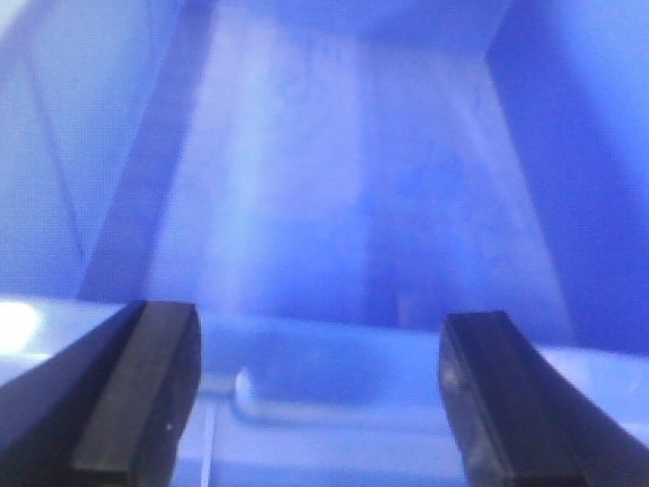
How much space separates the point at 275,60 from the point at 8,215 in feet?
1.053

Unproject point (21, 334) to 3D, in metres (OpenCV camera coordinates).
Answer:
(-0.078, 0.023, 0.149)

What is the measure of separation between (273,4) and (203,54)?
0.091 metres

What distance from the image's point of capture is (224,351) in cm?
16.7

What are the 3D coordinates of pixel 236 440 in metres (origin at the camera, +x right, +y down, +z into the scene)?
(-0.030, 0.066, 0.194)

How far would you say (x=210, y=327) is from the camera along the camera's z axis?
165 millimetres

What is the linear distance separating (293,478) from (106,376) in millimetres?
150

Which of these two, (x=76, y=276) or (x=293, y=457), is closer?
(x=293, y=457)

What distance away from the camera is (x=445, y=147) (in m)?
0.470

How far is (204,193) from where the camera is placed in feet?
1.278

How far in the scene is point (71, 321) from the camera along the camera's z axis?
0.503 ft

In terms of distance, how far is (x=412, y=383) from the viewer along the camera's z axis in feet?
0.579

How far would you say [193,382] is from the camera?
0.116m

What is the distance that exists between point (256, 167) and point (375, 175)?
0.298ft

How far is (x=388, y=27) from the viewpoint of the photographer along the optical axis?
1.790 ft

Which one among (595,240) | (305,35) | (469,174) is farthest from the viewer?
(305,35)

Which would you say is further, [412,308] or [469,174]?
[469,174]
